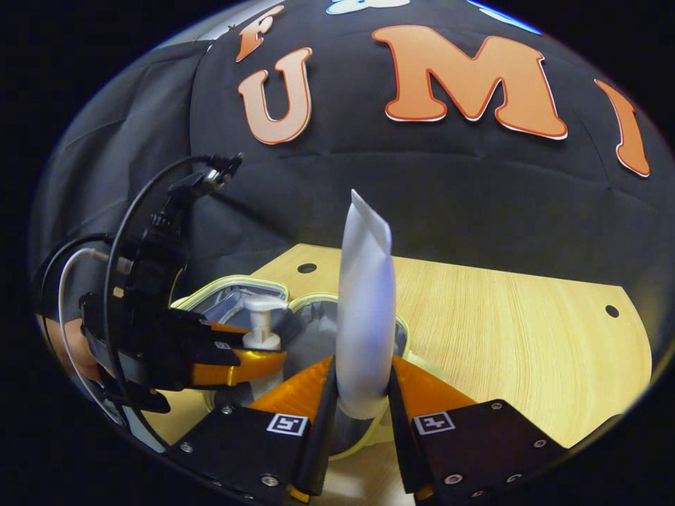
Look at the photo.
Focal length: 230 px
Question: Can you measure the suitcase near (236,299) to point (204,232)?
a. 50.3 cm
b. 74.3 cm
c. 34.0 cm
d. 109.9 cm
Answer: a

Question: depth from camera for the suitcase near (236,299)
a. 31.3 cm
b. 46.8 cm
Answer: b

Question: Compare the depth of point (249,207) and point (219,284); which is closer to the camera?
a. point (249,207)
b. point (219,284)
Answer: b

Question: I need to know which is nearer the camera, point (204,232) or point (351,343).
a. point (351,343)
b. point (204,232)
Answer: a

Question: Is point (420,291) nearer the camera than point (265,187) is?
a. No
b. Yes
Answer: b

